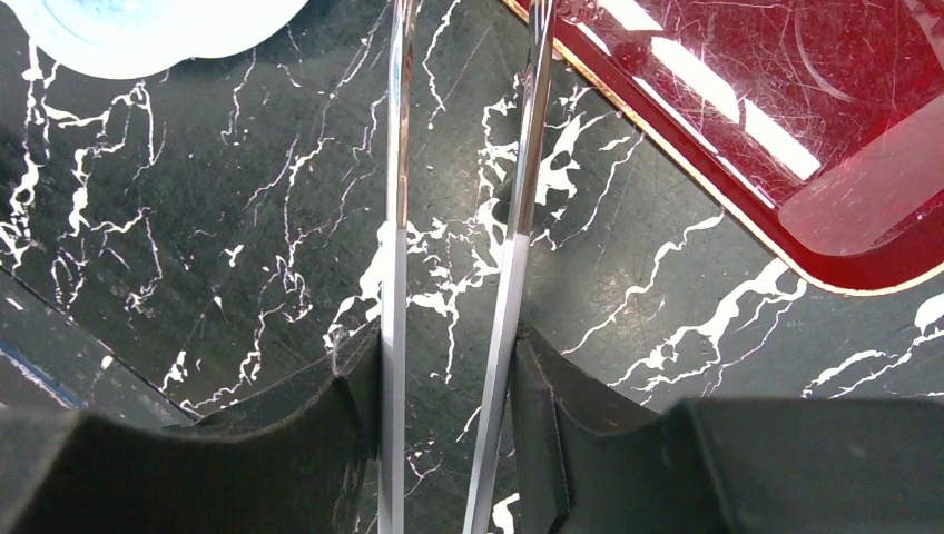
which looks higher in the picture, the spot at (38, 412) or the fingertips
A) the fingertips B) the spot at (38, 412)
A)
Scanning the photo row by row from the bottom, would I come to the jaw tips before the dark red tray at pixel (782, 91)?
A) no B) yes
B)
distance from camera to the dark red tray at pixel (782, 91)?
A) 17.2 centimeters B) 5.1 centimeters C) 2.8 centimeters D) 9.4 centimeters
A)
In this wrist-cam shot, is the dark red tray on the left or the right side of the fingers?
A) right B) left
A)
